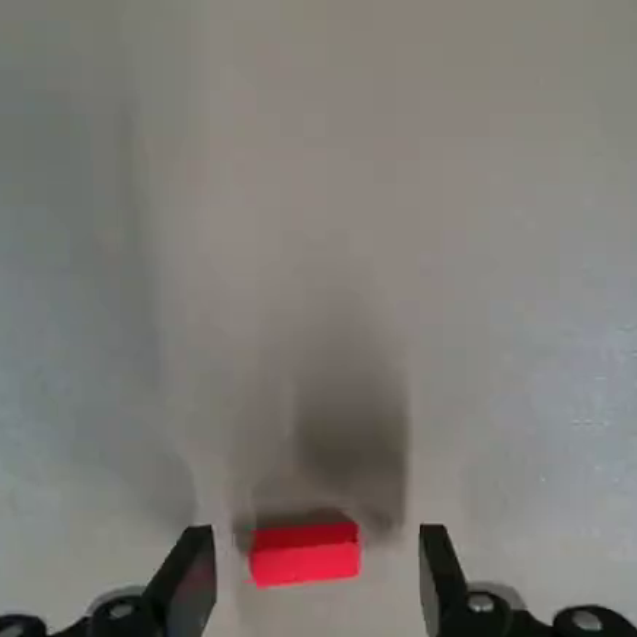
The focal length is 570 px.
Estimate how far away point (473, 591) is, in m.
0.110
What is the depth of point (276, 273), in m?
0.153
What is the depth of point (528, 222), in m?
0.147
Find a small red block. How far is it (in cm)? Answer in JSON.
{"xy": [306, 553], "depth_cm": 16.0}
